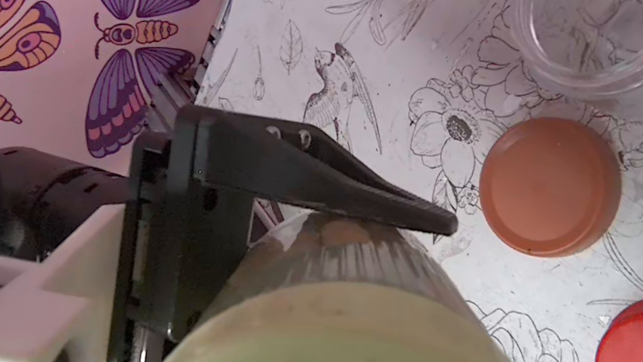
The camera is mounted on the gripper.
What sign is the brown lid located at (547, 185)'s horizontal offset from centre if rightward counts as positive, positive or negative?
positive
Swinging the camera to the right, is the brown lid lost from view earlier or later than the middle of the current shot?
later
